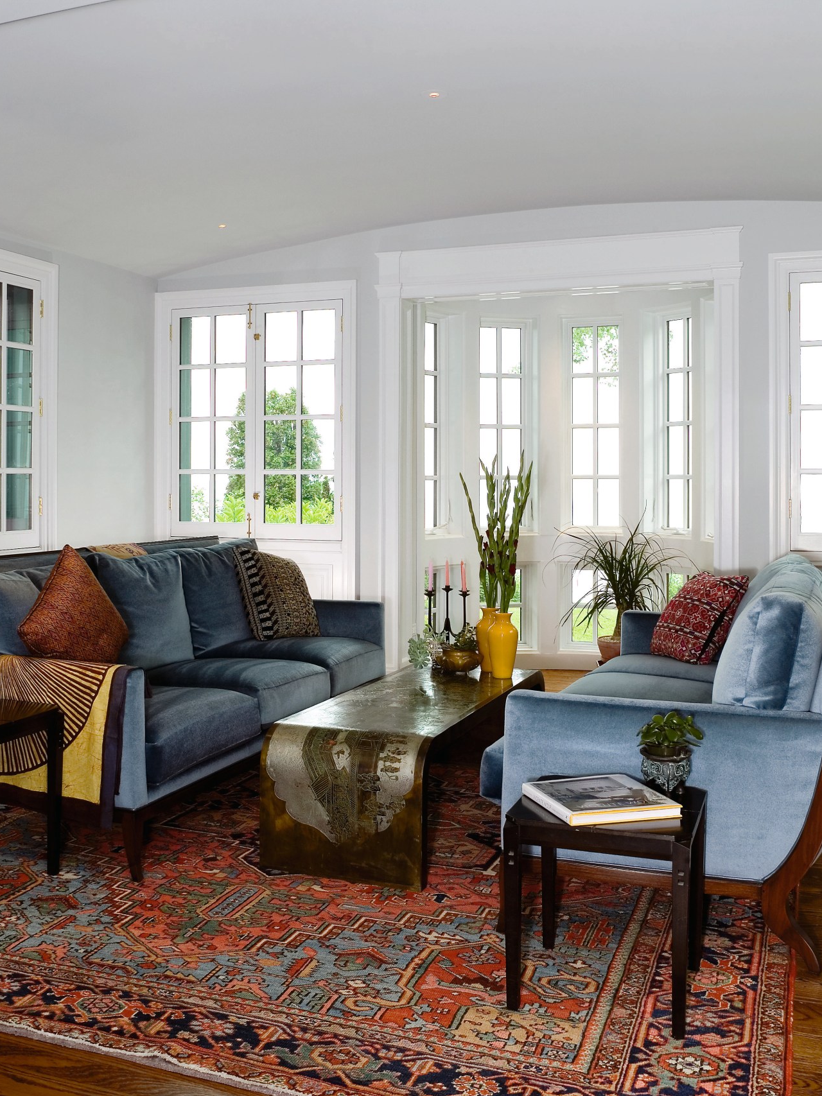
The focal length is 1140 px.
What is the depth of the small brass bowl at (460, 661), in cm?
434.8
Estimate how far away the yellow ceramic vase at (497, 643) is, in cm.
435.2
